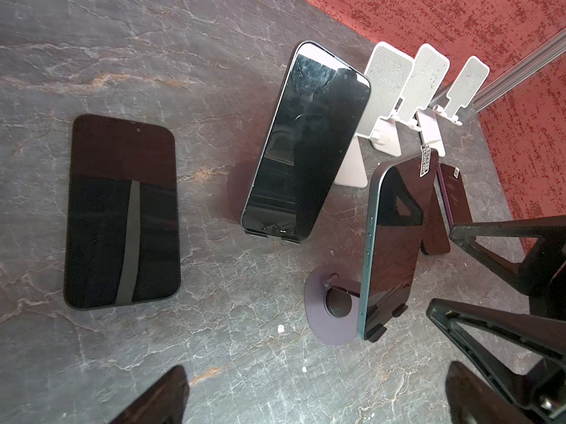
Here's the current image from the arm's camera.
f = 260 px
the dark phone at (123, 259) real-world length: 148 mm
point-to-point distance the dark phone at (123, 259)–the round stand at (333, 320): 203 mm
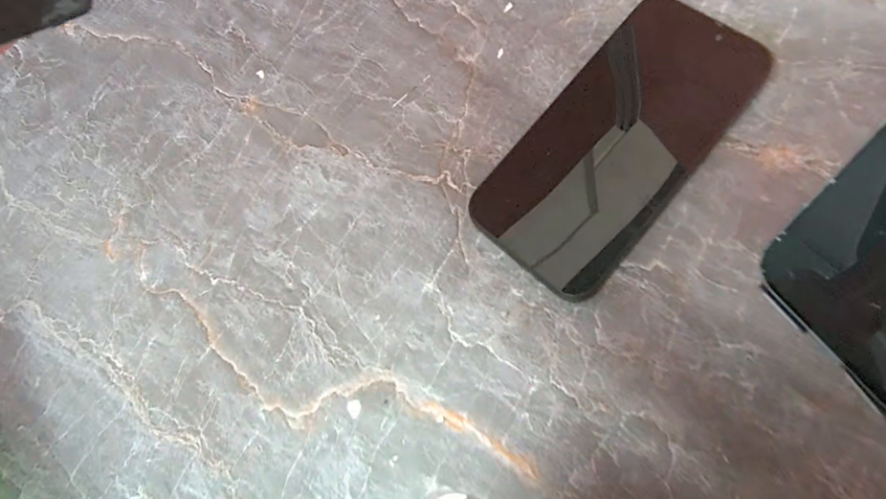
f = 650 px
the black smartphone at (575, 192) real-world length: 147 mm
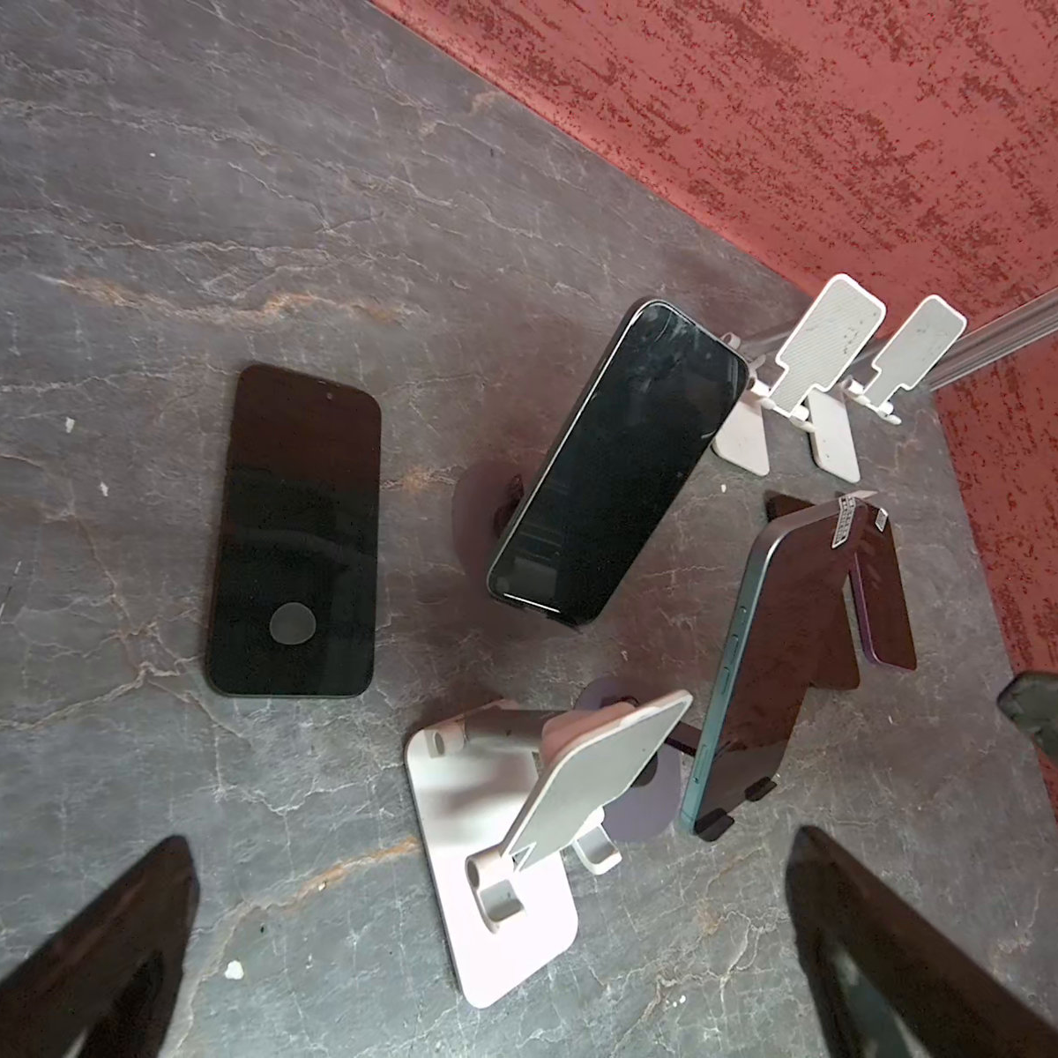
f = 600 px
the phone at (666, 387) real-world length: 144 mm
